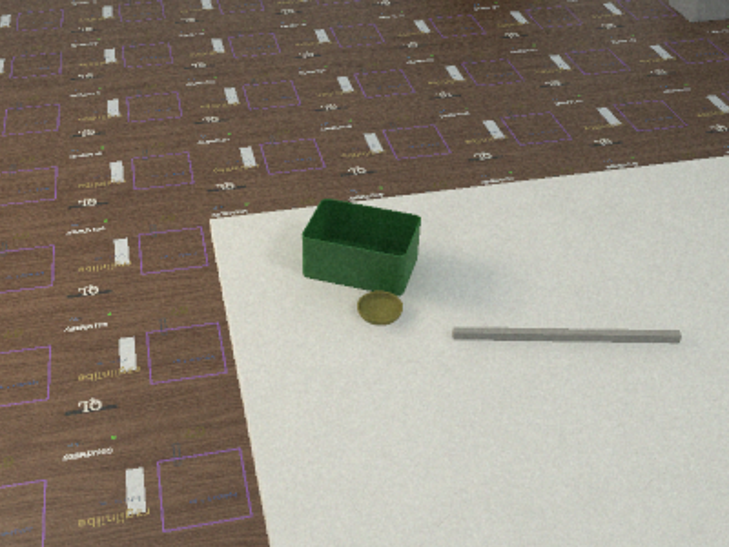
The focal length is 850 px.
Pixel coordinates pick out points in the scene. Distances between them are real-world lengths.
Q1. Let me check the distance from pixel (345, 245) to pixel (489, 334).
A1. Around 24.5 centimeters

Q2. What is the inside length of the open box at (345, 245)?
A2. Around 13.0 centimeters

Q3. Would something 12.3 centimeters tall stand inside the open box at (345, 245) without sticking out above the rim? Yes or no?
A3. No

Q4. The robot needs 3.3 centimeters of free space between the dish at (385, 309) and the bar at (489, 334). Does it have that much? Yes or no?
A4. Yes

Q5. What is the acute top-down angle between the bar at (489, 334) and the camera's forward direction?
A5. Around 88 deg

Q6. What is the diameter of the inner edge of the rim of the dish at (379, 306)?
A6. Around 5.1 centimeters

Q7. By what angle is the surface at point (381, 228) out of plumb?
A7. Around 0 deg

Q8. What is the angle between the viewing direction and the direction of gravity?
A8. Around 51 deg

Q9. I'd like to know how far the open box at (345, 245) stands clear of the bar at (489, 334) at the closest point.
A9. Around 8.9 centimeters

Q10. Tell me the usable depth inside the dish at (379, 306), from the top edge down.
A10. Around 0.7 centimeters

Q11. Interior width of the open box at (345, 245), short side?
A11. Around 8.7 centimeters

